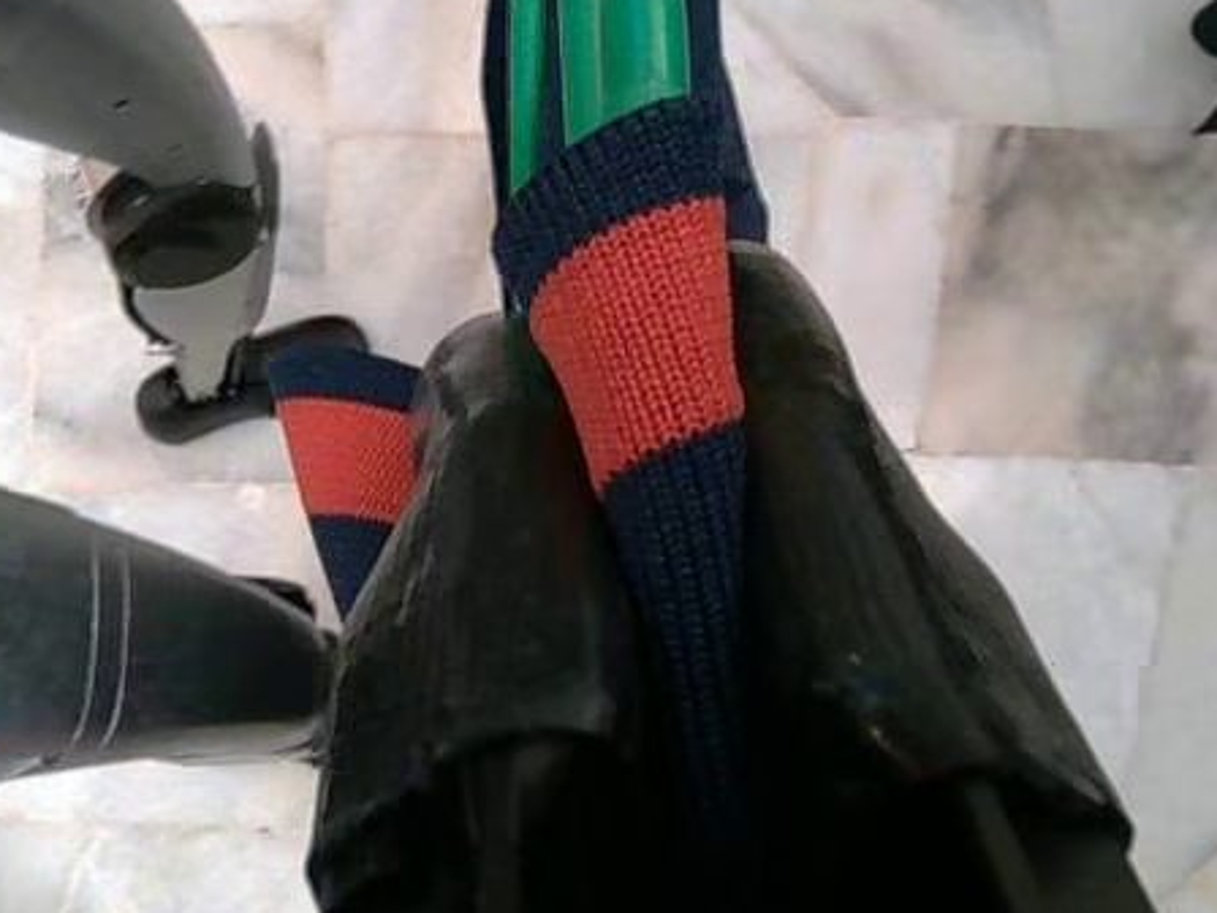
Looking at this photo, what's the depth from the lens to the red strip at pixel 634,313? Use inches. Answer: 2.4 inches from the camera.
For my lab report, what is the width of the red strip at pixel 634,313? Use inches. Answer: Probably around 0.4 inches.
